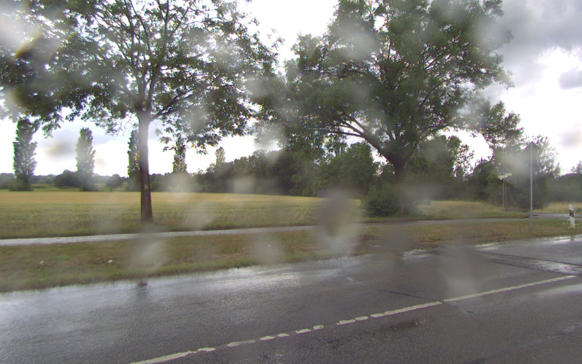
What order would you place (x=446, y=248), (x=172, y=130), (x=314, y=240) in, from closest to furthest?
(x=446, y=248) → (x=314, y=240) → (x=172, y=130)

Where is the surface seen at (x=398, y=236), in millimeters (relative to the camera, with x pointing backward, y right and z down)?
(-12597, 3446, 1683)

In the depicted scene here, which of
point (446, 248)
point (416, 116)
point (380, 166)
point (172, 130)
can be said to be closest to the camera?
point (446, 248)

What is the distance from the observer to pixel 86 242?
9935mm

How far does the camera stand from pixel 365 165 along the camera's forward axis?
7762 cm

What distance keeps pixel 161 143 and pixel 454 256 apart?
1316cm

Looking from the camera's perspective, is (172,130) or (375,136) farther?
(375,136)

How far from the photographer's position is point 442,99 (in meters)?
25.1

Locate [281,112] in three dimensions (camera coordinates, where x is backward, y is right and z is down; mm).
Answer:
(-19952, -482, -3404)

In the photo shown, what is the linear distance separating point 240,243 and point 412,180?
66.3 meters

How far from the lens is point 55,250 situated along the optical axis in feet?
29.7

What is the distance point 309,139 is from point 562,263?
12192mm

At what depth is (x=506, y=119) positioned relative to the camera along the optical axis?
21.8 m

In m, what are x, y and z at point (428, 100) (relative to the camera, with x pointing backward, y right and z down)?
(-22.64, 7.91, -4.52)

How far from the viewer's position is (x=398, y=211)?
22391mm

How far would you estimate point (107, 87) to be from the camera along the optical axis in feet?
37.5

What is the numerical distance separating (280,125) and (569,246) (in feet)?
43.2

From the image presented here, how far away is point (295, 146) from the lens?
18324mm

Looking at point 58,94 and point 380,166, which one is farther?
point 380,166

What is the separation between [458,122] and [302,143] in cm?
955

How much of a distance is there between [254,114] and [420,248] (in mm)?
12309

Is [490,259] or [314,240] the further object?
[314,240]

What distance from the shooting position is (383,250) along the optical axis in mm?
9542
